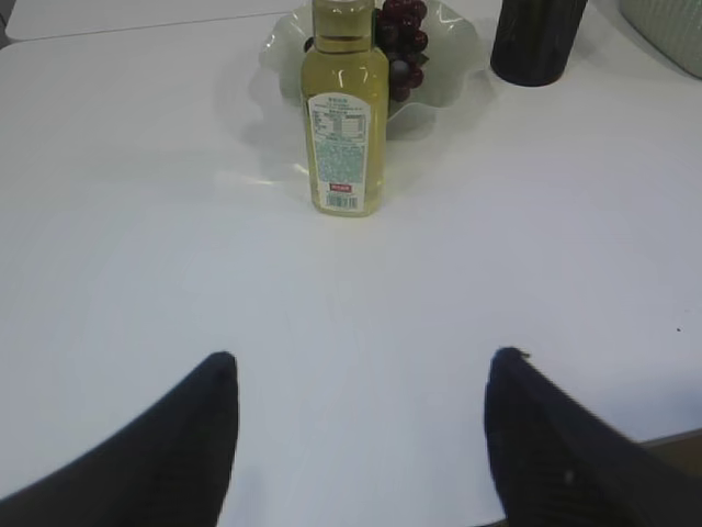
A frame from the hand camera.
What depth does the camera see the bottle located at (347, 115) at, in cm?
The bottle located at (347, 115) sits about 37.9 centimetres away.

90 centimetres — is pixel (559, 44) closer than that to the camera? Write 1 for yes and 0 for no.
1

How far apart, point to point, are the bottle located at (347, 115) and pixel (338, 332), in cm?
Around 15.5 centimetres.

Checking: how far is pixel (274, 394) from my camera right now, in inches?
14.4 inches, roughly.

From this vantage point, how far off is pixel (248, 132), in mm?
I'd estimate 536 millimetres.

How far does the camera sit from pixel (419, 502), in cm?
It's about 32.4 centimetres away.

